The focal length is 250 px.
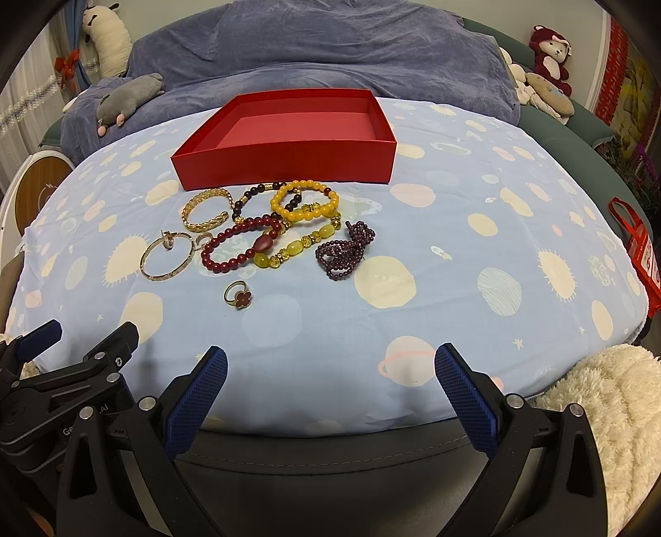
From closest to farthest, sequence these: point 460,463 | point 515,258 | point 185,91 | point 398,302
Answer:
point 460,463, point 398,302, point 515,258, point 185,91

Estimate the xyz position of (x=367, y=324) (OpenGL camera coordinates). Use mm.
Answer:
(24, -31, -169)

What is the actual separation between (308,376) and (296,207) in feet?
0.515

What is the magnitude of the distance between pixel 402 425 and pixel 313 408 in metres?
0.056

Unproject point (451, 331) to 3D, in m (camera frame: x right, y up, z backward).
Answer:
(0.084, -0.038, -0.165)

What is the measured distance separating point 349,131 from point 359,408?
1.174ft

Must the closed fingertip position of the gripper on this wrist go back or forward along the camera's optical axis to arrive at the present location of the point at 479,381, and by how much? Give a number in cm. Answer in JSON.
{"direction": "back", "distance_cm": 5.3}

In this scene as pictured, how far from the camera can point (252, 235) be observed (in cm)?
21.6

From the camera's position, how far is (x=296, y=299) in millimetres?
180

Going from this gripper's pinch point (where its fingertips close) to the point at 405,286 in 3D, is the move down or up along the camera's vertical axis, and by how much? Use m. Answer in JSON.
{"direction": "up", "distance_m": 0.031}

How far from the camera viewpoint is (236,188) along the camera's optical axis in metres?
0.255

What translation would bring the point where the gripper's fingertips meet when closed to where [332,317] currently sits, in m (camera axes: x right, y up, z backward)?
(-0.001, 0.010, -0.043)

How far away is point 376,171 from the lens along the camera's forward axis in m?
0.246

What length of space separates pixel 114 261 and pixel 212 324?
0.160 meters

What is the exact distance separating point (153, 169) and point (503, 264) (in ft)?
1.574

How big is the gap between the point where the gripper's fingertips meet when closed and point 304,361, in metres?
0.035

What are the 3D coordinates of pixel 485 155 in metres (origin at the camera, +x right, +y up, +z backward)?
(0.247, 0.197, -0.324)

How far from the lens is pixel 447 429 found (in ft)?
0.422

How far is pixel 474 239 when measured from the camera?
0.708 feet

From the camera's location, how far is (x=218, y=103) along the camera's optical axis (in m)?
0.743

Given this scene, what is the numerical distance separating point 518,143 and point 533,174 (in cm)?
15.8

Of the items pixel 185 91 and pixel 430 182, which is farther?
pixel 185 91

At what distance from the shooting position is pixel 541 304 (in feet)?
0.571

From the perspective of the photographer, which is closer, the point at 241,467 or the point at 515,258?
the point at 241,467

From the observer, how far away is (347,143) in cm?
21.9

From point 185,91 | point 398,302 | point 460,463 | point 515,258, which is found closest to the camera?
point 460,463
